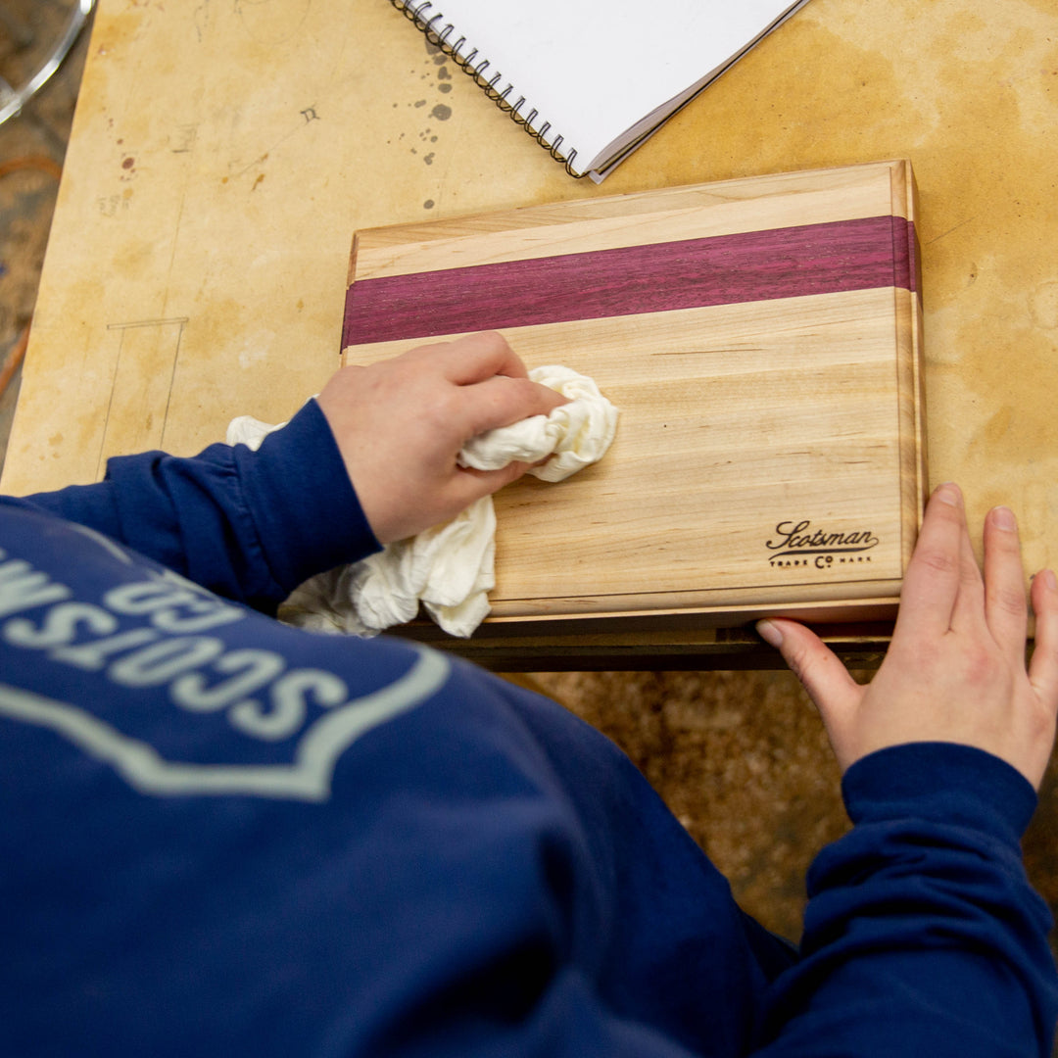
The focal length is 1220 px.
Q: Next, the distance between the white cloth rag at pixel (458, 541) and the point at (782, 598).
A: About 190 mm
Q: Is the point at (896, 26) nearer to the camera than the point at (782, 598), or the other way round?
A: The point at (782, 598)
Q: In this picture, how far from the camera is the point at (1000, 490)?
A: About 735 mm
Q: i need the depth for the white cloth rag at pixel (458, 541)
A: About 724 mm
